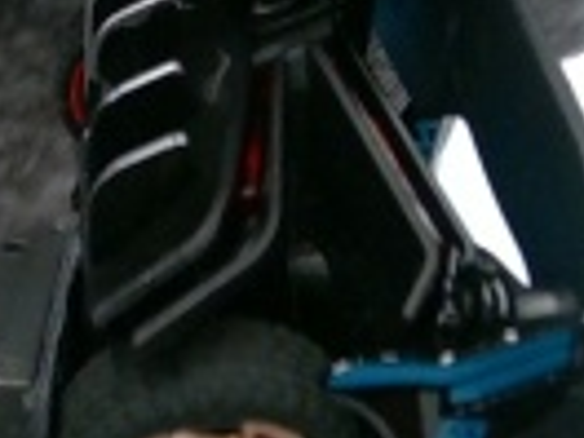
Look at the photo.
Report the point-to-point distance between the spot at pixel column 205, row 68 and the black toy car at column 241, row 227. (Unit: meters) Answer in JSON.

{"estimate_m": 0.012}

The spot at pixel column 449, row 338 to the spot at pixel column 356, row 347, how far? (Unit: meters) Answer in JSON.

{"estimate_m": 0.007}

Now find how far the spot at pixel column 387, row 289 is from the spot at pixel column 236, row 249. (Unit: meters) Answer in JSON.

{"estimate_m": 0.012}

